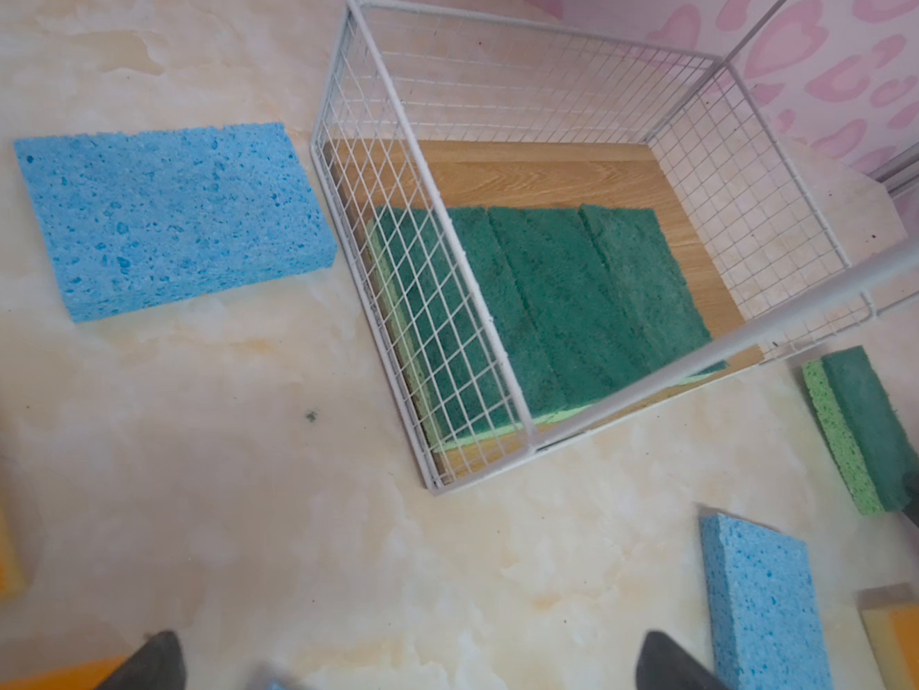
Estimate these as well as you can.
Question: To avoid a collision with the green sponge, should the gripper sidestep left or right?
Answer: left

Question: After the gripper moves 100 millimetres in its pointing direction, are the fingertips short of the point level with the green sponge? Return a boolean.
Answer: true

